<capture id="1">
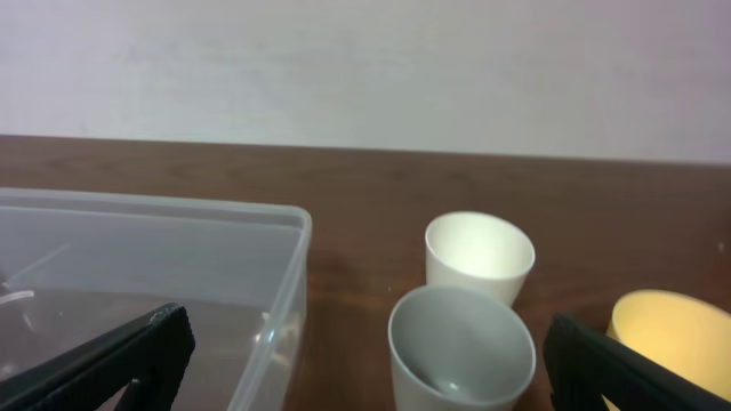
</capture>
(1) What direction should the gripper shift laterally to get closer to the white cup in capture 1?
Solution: right
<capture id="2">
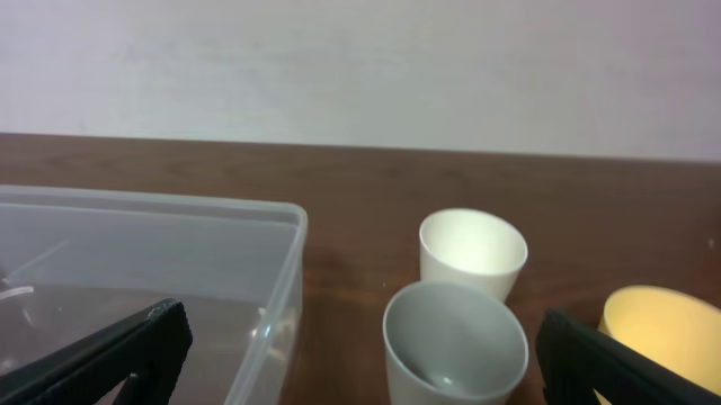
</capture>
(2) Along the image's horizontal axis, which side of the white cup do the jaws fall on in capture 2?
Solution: left
